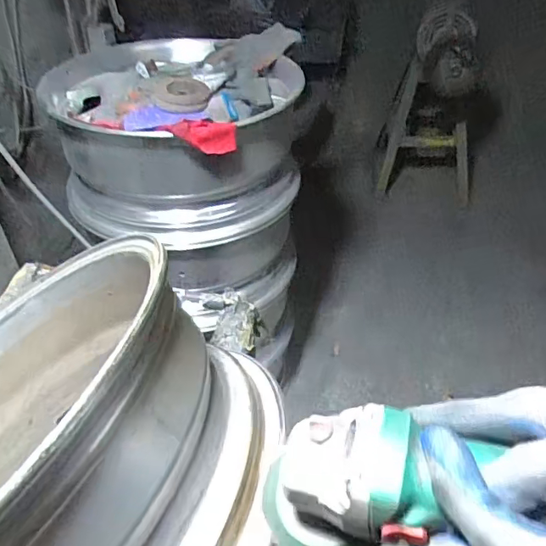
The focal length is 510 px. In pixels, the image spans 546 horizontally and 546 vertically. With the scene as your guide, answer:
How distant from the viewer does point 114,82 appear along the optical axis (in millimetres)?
989

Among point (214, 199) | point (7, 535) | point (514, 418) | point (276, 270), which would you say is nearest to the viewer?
point (7, 535)

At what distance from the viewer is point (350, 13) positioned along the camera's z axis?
4.199 feet

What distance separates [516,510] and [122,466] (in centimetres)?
23.2

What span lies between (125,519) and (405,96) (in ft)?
6.032

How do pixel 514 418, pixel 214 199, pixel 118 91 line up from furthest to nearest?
pixel 118 91, pixel 214 199, pixel 514 418

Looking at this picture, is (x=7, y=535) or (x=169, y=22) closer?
(x=7, y=535)

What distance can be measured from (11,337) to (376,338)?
3.921 feet

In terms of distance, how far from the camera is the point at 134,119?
80.1 cm

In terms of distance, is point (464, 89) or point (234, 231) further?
point (464, 89)

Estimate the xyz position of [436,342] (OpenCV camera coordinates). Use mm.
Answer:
(523, 221, 1631)

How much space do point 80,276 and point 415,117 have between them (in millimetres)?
1710

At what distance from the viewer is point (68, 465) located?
0.957 feet

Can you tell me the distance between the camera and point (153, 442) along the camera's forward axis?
13.51 inches

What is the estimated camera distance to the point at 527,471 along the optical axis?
26.9 centimetres

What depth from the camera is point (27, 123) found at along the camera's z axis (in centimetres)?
99.2

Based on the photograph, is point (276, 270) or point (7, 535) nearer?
point (7, 535)

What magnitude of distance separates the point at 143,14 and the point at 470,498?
2.069m

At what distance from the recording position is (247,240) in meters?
0.989

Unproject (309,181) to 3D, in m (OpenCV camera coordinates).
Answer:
(0.150, -0.374, 2.069)

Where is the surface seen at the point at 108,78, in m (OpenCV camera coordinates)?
(-0.317, -0.374, 0.980)

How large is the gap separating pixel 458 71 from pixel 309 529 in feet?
4.815

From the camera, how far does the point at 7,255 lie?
1.003 m
